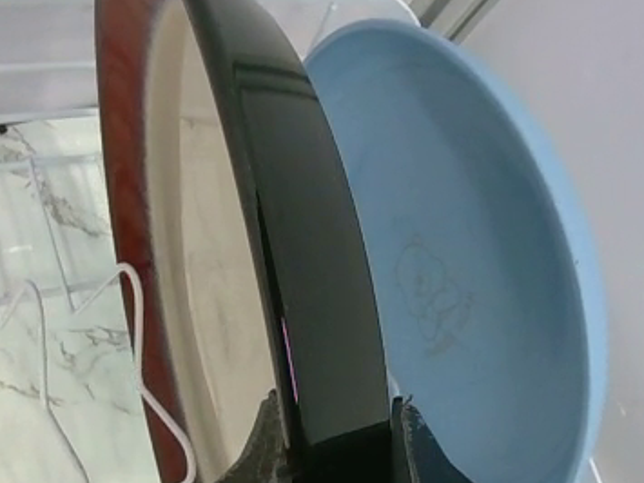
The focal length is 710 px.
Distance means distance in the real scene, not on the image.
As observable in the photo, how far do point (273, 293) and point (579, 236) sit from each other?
127 millimetres

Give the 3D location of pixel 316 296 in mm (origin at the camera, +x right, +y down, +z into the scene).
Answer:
(-1, 9, 111)

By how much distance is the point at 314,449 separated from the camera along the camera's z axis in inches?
4.11

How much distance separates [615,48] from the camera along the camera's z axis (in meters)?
0.370

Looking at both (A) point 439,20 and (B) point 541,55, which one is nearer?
(B) point 541,55

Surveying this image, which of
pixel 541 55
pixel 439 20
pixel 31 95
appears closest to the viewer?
pixel 31 95

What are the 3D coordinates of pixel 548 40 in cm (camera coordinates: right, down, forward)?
(12.7, -11.1, 40.2)

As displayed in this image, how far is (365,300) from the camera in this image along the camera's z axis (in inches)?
4.80

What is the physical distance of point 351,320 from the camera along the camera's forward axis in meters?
0.117

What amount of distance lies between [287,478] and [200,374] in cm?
16.2

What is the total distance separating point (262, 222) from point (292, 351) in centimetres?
1.9

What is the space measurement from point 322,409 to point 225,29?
0.201 ft

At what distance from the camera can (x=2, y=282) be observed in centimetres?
32.2

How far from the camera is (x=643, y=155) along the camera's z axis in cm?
37.4

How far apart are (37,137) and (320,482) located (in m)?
0.300

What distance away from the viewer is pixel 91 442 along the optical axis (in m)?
0.309

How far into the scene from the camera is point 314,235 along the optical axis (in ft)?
0.375

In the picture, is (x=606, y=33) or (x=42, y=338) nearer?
(x=42, y=338)

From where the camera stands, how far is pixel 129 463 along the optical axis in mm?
311

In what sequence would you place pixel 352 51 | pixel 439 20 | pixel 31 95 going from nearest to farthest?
pixel 352 51, pixel 31 95, pixel 439 20

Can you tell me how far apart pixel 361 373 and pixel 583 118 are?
0.326m

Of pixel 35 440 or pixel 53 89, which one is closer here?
pixel 35 440

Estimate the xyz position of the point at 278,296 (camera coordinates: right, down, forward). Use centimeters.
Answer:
(-0.6, 0.8, 10.4)
